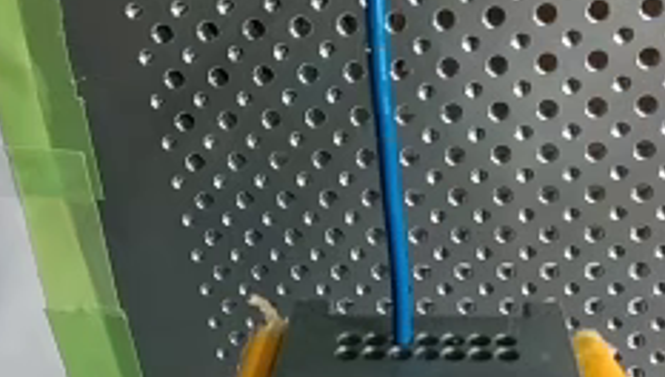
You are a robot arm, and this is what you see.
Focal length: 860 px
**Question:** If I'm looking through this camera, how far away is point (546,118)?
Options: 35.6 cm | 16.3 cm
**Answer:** 35.6 cm

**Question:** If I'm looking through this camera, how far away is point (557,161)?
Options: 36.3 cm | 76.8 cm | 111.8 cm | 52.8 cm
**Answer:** 36.3 cm

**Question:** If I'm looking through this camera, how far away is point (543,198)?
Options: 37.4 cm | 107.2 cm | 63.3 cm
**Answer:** 37.4 cm

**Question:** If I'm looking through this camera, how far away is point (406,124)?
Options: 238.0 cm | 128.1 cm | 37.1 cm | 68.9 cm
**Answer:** 37.1 cm

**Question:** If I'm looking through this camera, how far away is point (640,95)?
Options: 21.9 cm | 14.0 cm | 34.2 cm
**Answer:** 34.2 cm

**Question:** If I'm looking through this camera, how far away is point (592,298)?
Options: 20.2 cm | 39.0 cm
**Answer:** 39.0 cm

